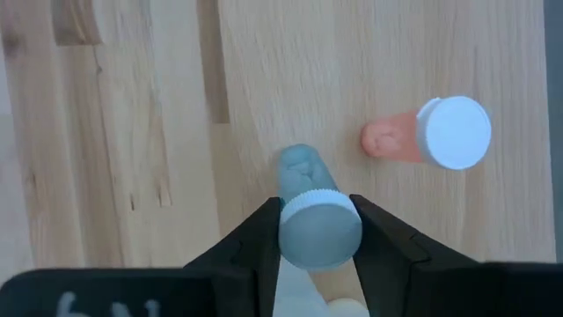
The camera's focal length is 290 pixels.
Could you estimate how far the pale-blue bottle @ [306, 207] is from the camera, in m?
0.083

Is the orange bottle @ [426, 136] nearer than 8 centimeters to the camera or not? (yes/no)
No

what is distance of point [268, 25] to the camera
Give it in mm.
150

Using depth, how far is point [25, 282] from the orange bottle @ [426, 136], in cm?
10.6

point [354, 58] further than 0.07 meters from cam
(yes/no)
Yes

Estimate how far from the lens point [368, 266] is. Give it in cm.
8.4

